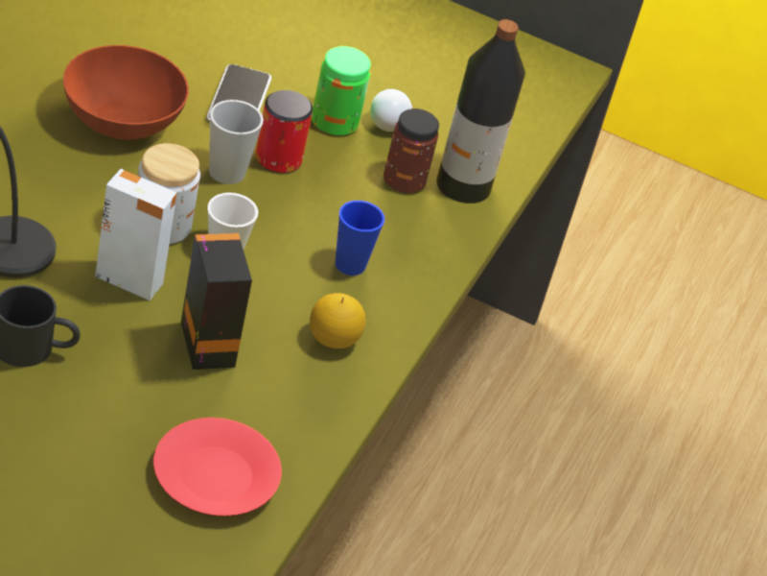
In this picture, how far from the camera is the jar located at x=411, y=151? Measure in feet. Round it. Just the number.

10

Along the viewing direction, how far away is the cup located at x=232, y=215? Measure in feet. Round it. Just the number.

10

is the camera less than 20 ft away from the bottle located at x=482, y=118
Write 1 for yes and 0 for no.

1

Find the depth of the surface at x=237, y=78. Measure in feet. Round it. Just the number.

11

